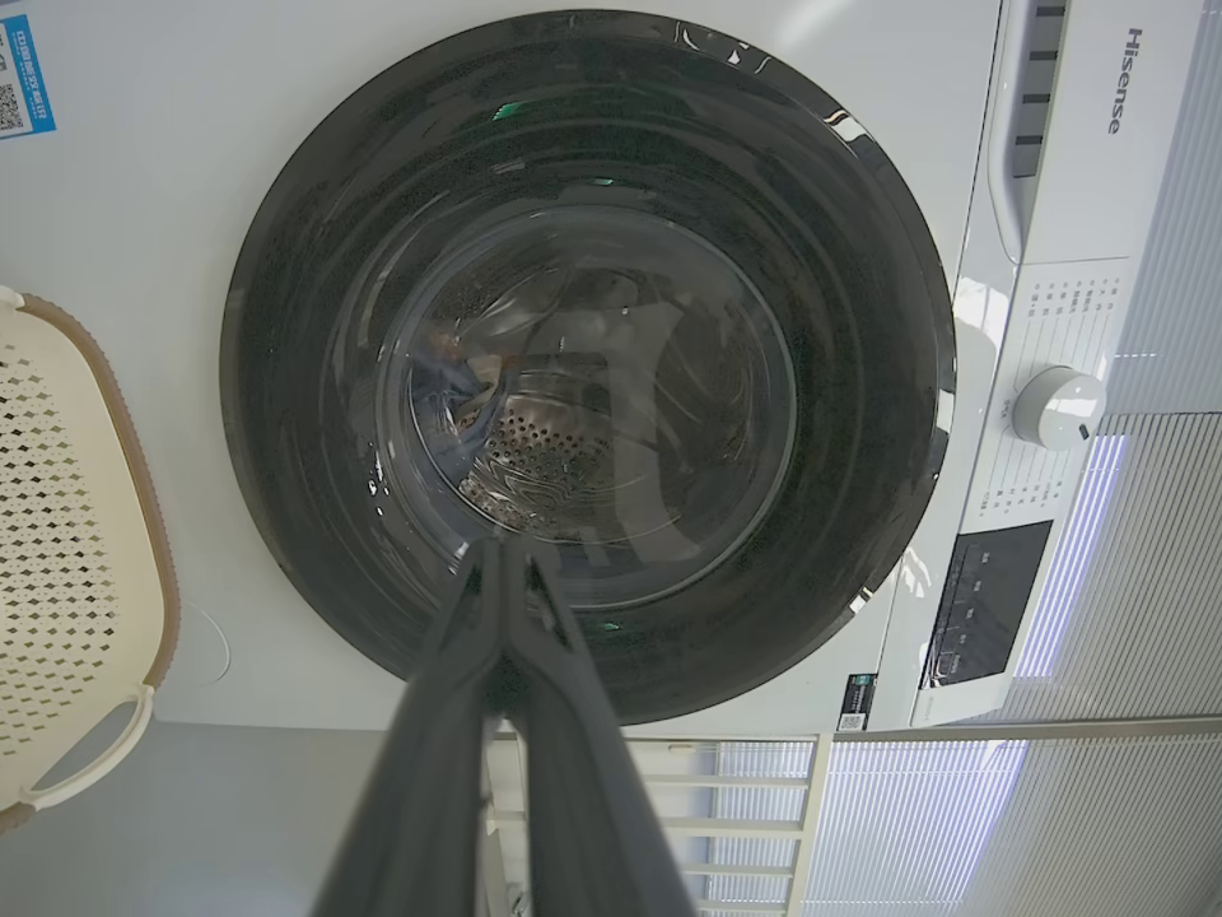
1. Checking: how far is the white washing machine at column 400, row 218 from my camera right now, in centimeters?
36.9 cm
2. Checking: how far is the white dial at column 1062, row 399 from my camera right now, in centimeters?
38.8 cm
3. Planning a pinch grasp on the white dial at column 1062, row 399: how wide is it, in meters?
0.050 m
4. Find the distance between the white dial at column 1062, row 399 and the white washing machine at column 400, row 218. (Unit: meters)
0.432 m
